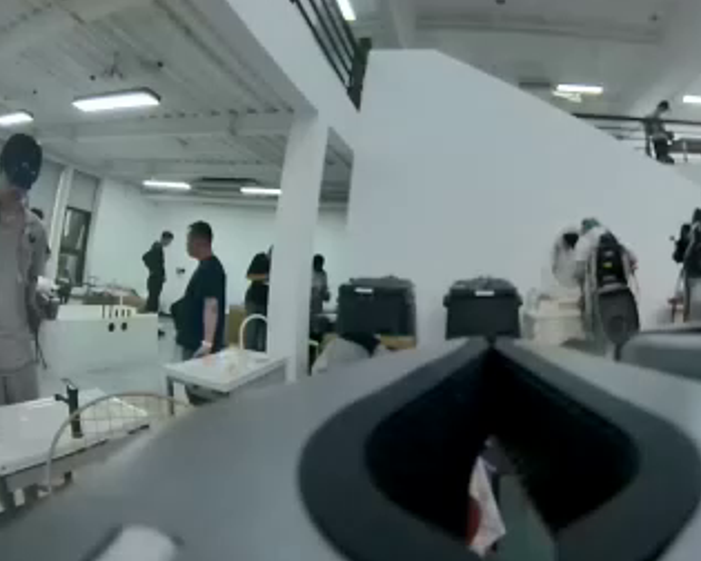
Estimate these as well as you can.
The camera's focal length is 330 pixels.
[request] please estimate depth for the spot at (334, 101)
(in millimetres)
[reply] ~2806 millimetres
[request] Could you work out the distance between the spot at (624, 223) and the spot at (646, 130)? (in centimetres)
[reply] ~350 centimetres
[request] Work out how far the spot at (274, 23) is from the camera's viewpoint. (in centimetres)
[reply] ~173 centimetres
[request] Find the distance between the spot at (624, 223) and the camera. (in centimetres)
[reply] ~262 centimetres
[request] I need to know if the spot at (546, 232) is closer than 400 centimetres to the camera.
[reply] yes
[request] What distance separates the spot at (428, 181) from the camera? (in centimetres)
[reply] ~322 centimetres
